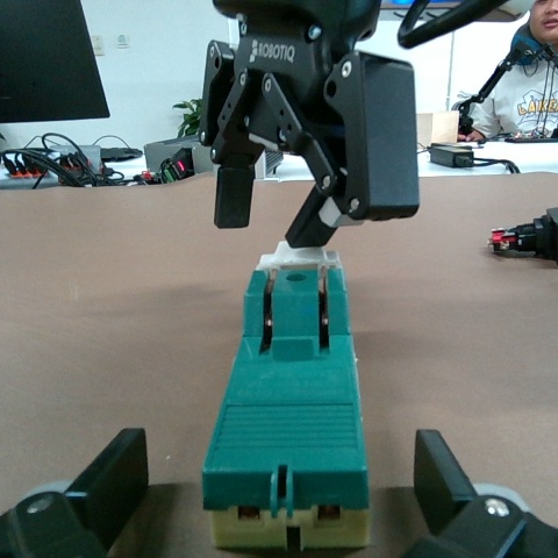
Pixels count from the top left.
**Question:** I want to know how far the load switch at pixel <286, 430> is from the camera.
A) 0.08 m
B) 0.13 m
**Answer:** B) 0.13 m

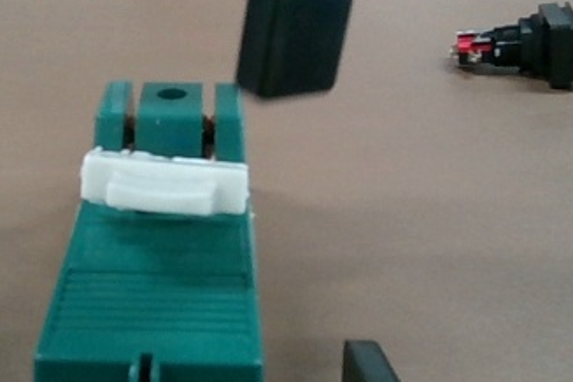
**Question:** I want to know how far the switch at pixel <149, 309> is from the camera.
A) 1.37 m
B) 0.63 m
C) 0.14 m
D) 0.29 m
**Answer:** C) 0.14 m

